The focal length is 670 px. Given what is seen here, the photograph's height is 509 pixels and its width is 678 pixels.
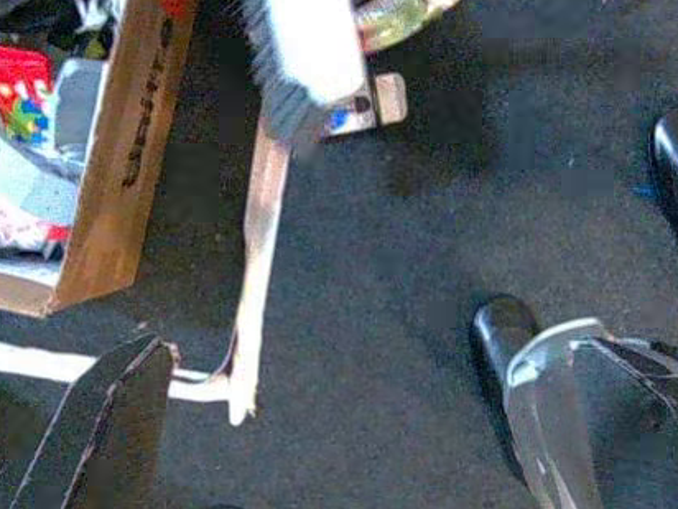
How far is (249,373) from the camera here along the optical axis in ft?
2.127

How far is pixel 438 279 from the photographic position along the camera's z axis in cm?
64.0

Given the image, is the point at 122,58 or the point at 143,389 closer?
the point at 143,389

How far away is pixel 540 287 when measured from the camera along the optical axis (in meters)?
0.642

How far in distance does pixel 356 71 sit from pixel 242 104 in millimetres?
205

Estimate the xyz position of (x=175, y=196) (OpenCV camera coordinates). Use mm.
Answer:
(-156, -55, 632)

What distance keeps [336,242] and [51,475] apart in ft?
1.863

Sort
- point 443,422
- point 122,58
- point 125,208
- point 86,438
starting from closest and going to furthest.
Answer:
1. point 86,438
2. point 122,58
3. point 125,208
4. point 443,422

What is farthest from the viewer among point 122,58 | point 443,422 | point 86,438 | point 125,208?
point 443,422

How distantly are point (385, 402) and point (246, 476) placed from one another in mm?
159

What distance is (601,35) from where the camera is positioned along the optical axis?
0.621m

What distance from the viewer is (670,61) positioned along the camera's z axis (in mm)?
623

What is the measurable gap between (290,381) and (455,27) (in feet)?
1.208

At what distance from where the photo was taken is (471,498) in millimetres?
659

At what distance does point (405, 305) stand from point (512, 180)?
0.155 metres

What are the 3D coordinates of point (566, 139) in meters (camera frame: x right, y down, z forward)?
(0.213, -0.108, 0.630)

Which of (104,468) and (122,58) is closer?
(104,468)

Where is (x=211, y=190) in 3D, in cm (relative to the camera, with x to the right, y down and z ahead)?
(-12.2, -6.1, 63.2)

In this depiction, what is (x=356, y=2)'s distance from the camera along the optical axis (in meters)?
0.595

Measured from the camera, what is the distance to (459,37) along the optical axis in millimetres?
621

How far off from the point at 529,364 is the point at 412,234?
0.248 m

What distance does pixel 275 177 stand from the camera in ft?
2.074

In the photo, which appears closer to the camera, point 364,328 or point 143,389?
point 143,389
